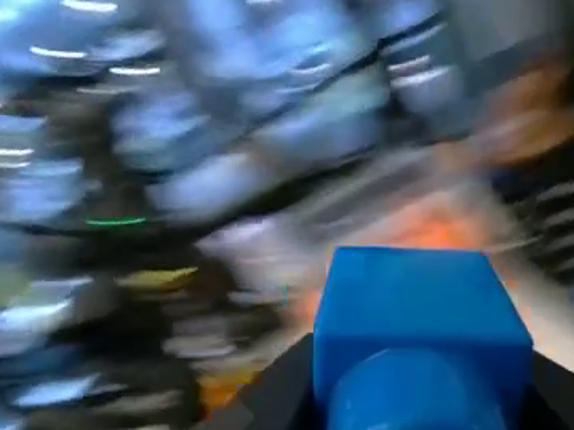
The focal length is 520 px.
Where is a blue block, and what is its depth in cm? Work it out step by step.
Location: (411, 299)
Endpoints: (316, 325), (528, 332)
Apparent span = sqrt((528 - 316)**2 + (332 - 325)**2) = 212 px
Real span ~ 2.8 cm
Depth = focal length * real span / apparent span = 520 * 2.8 / 212 = 6.9 cm
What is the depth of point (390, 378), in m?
0.061
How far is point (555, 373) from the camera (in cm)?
8.2
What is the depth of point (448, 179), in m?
0.734
